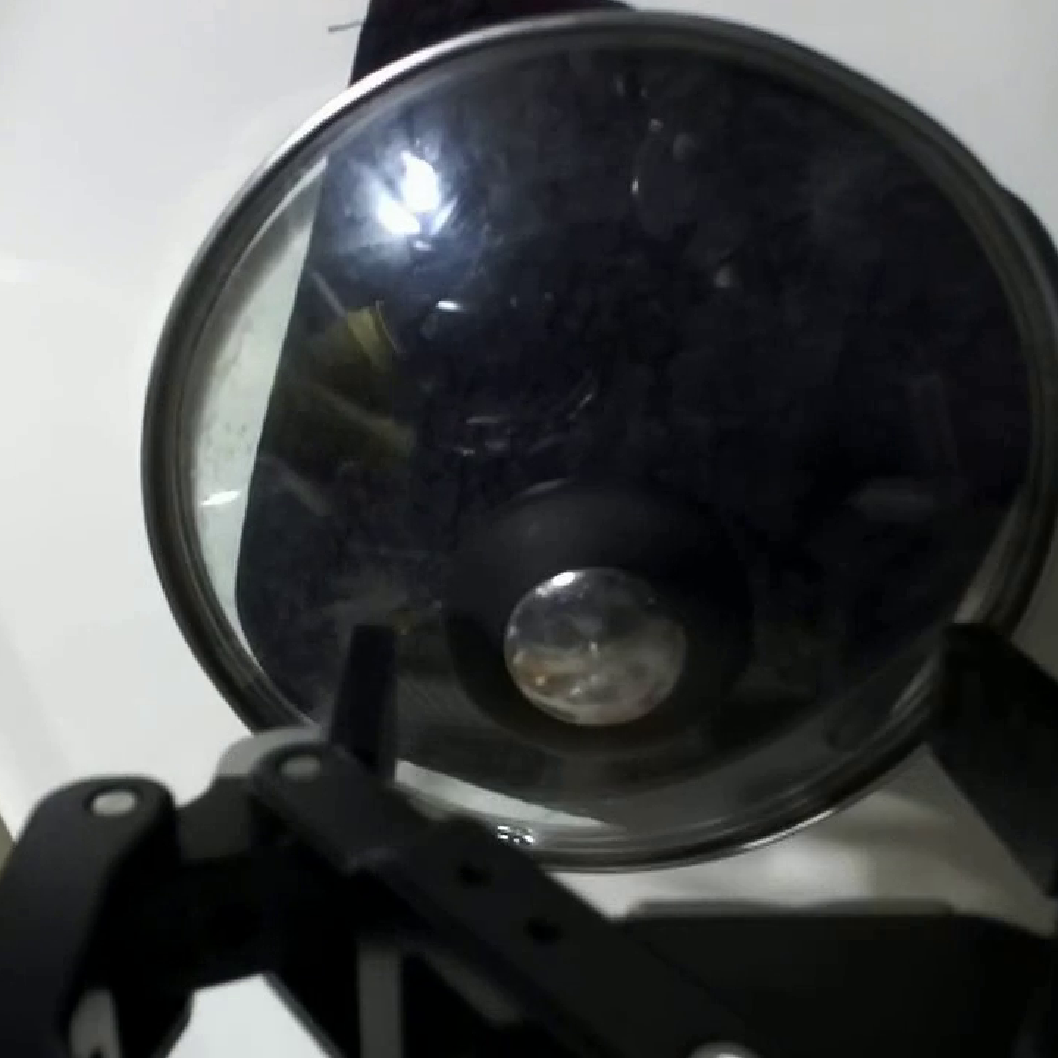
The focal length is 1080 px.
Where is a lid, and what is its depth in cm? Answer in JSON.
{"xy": [610, 420], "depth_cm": 22.2}
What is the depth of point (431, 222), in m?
0.208
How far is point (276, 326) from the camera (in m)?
0.221
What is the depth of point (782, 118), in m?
0.200
